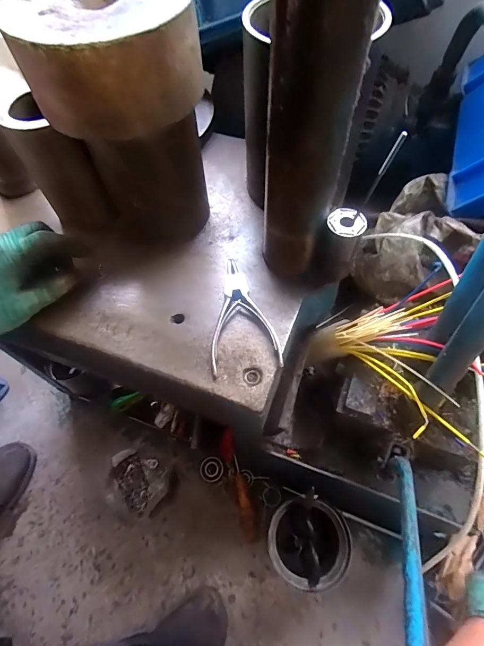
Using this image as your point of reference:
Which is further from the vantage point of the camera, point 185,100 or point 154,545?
point 154,545

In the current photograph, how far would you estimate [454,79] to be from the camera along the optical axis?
541mm

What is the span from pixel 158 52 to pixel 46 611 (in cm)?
83.7

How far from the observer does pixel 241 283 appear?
1.273 feet

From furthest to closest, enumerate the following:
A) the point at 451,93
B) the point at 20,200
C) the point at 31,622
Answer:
1. the point at 31,622
2. the point at 451,93
3. the point at 20,200

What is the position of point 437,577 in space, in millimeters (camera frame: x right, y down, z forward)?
(288, 375, 519)

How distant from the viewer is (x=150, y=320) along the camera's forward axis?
38.4cm

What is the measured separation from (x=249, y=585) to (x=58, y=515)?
387mm

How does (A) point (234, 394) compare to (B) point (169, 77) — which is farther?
(A) point (234, 394)

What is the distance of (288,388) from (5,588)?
660mm

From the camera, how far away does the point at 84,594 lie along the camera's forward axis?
0.625 meters

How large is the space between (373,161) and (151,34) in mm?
475

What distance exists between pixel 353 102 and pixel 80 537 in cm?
79.7

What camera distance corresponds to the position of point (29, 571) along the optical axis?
0.642m

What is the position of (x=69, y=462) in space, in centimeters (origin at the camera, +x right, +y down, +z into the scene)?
(-36.0, 29.1, 73.3)

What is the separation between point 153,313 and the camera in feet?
1.274

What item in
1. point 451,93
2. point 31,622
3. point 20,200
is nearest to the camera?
point 20,200

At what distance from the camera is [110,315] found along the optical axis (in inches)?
15.25

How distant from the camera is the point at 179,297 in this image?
398mm

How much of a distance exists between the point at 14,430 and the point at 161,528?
393 millimetres

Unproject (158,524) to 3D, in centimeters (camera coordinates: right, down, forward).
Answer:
(-15.9, 38.5, 67.5)

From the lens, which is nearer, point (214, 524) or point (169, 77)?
point (169, 77)

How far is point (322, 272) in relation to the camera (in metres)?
0.388
